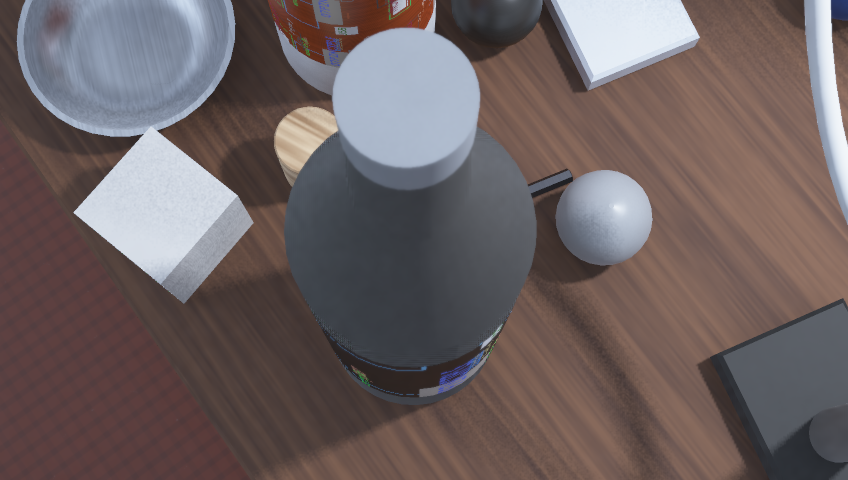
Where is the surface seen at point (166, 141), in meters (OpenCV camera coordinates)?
(-0.111, -0.042, 0.495)

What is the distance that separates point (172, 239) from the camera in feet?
1.59

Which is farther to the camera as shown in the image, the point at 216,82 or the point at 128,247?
the point at 216,82

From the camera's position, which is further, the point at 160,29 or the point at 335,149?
the point at 160,29

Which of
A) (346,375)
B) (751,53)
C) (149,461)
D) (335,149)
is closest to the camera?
(335,149)

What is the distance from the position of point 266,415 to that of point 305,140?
125mm

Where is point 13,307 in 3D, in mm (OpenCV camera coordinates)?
(-435, 71, 1220)

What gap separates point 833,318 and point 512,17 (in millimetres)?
197

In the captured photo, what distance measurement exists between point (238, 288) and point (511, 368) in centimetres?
13.1

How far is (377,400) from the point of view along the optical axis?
0.52 m

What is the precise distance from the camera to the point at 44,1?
1.783ft

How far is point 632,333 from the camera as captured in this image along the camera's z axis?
0.53 m

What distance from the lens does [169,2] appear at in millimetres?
557

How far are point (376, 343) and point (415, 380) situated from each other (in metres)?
0.08

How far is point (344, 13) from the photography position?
1.490ft

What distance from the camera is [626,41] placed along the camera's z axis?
1.779 ft

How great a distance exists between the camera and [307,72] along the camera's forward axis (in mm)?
536
